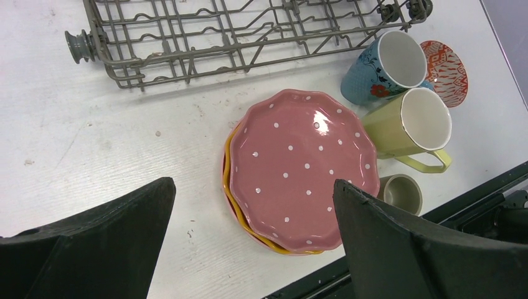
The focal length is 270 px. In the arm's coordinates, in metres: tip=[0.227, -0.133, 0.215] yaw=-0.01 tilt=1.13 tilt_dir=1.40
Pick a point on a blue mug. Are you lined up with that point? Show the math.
Blue mug: at (381, 71)
Where the gripper would land, going straight down: (206, 199)
Error right in the picture ≈ 0.196 m
Error up in the picture ≈ 0.160 m
Picture right, in the arm's axes = (cos(yaw), sin(yaw)) = (cos(-0.01), sin(-0.01)) = (1.000, -0.010)
Picture up, in the arm's axes = (-sin(yaw), cos(yaw)) = (0.010, 1.000)
Move = error right · picture right + error up · picture up = 0.196 · (1.000, -0.010) + 0.160 · (0.010, 1.000) = (0.198, 0.158) m
Goal = tip + move = (0.227, -0.133) + (0.198, 0.158) = (0.425, 0.025) m
Length of the move = √(0.198² + 0.158²) = 0.253 m
Lined up (within 0.02 m)? 0.253 ≥ 0.02, so no
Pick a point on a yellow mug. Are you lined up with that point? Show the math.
Yellow mug: at (420, 124)
Where the gripper would land, going straight down: (206, 199)
Error right in the picture ≈ 0.266 m
Error up in the picture ≈ 0.102 m
Picture right, in the arm's axes = (cos(yaw), sin(yaw)) = (cos(-0.01), sin(-0.01)) = (1.000, -0.010)
Picture up, in the arm's axes = (-sin(yaw), cos(yaw)) = (0.010, 1.000)
Move = error right · picture right + error up · picture up = 0.266 · (1.000, -0.010) + 0.102 · (0.010, 1.000) = (0.267, 0.099) m
Goal = tip + move = (0.227, -0.133) + (0.267, 0.099) = (0.494, -0.034) m
Length of the move = √(0.267² + 0.099²) = 0.285 m
Lined up (within 0.02 m)? 0.285 ≥ 0.02, so no
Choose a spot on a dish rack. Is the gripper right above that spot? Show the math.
Dish rack: at (162, 42)
Where the gripper would land, going straight down: (206, 199)
Error right in the picture ≈ -0.072 m
Error up in the picture ≈ 0.206 m
Picture right, in the arm's axes = (cos(yaw), sin(yaw)) = (cos(-0.01), sin(-0.01)) = (1.000, -0.010)
Picture up, in the arm's axes = (-sin(yaw), cos(yaw)) = (0.010, 1.000)
Move = error right · picture right + error up · picture up = -0.072 · (1.000, -0.010) + 0.206 · (0.010, 1.000) = (-0.070, 0.207) m
Goal = tip + move = (0.227, -0.133) + (-0.070, 0.207) = (0.157, 0.074) m
Length of the move = √((-0.070)² + 0.207²) = 0.219 m
Lined up (within 0.02 m)? 0.219 ≥ 0.02, so no
